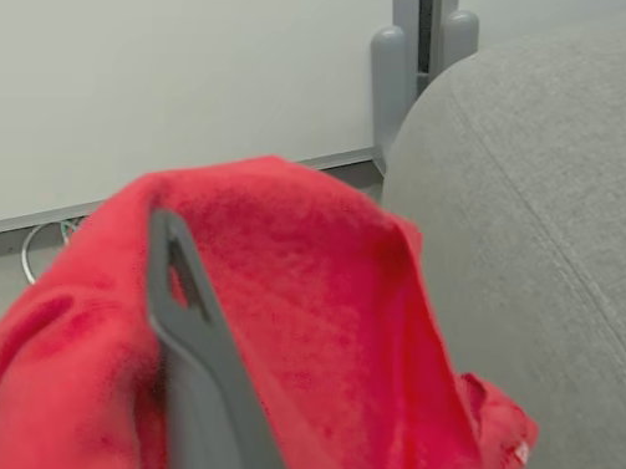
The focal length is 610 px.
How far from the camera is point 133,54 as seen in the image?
67.6cm

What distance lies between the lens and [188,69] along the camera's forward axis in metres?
0.71

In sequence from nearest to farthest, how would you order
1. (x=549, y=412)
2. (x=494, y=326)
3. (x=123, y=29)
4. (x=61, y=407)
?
(x=61, y=407) < (x=549, y=412) < (x=494, y=326) < (x=123, y=29)

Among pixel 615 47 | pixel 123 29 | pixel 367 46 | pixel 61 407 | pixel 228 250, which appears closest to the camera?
pixel 61 407

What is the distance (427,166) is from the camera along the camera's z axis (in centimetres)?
43.5

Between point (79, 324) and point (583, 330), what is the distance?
0.26 meters

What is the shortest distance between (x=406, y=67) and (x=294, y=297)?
69.3cm

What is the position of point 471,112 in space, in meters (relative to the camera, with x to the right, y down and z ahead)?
(0.096, -0.078, 0.419)

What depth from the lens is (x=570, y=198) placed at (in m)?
0.34

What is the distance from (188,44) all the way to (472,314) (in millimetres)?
473

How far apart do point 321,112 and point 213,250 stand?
2.278 feet

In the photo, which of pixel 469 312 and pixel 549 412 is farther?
pixel 469 312

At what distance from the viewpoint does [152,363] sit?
0.254 feet

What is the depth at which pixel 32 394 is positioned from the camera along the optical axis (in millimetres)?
71

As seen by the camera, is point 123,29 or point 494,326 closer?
point 494,326

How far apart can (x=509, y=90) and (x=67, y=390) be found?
391mm

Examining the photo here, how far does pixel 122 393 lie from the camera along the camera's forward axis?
0.07 m

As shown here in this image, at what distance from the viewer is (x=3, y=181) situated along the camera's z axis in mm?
740

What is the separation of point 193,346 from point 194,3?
65.2 cm

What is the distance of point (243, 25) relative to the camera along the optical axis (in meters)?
0.69

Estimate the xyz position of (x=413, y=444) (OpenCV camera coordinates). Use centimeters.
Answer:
(1.9, 4.2, 13.2)

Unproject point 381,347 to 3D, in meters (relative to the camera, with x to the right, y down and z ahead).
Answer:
(0.013, 0.023, 0.134)

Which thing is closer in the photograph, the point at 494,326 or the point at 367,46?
the point at 494,326
